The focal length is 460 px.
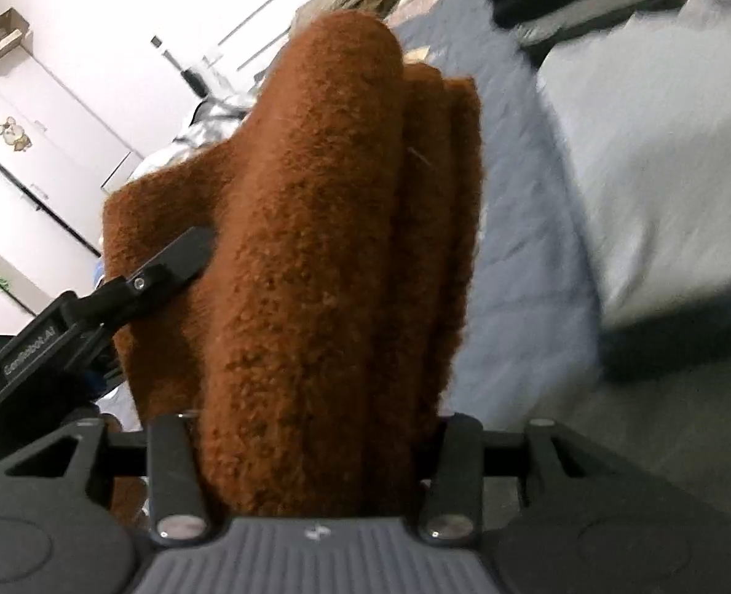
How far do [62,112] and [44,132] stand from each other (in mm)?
206

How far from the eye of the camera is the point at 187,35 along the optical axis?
1936 millimetres

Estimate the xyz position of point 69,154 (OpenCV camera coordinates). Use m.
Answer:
(-1.769, -0.868, 2.244)

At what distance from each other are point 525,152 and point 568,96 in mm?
181

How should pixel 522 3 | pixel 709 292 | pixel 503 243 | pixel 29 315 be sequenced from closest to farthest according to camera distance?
pixel 709 292 → pixel 503 243 → pixel 522 3 → pixel 29 315

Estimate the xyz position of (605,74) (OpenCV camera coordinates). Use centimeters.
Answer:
(17.7, -15.6, 26.9)

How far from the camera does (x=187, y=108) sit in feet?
7.651

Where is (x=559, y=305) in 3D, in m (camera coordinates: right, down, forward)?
(0.149, 0.007, 0.328)

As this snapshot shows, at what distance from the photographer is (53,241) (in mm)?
2107

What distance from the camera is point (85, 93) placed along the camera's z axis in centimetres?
229.5

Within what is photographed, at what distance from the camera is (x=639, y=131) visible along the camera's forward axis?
0.230 m

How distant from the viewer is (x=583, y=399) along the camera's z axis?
0.273 metres

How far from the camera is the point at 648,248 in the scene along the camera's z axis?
0.227 m

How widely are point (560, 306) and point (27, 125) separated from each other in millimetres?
2889

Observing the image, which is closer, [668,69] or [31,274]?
[668,69]

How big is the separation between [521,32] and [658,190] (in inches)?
17.58

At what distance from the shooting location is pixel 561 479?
6.7 cm

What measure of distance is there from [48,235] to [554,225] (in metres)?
2.582

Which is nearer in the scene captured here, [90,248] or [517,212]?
[517,212]

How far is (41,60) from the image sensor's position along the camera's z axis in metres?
2.079

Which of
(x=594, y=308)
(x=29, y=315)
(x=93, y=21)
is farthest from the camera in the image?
(x=29, y=315)

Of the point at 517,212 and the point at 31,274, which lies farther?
the point at 31,274

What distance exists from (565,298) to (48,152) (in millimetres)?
2815
